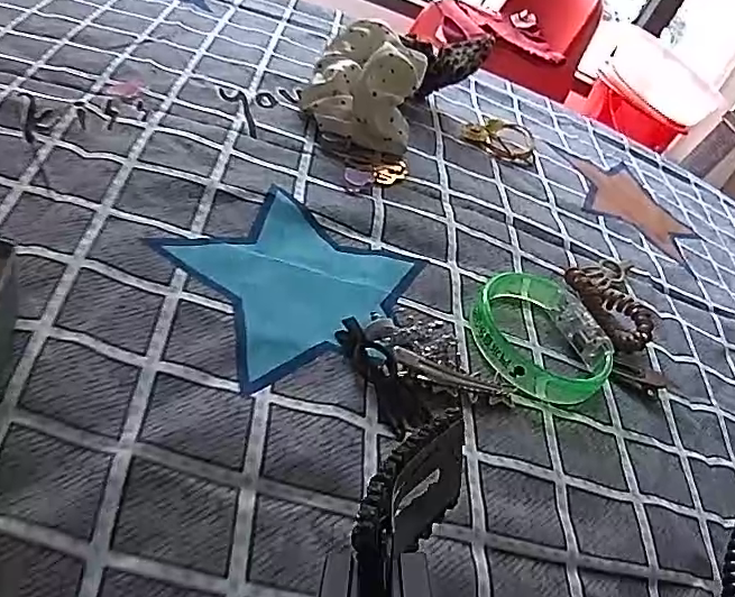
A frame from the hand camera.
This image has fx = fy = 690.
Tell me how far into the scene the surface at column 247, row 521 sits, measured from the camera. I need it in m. 0.209
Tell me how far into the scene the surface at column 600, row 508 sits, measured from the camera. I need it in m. 0.273
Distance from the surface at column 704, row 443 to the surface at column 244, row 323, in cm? 24.8
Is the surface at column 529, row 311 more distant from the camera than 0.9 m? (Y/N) N
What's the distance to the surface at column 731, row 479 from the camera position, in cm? 32.3
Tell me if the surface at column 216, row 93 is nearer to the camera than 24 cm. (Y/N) N
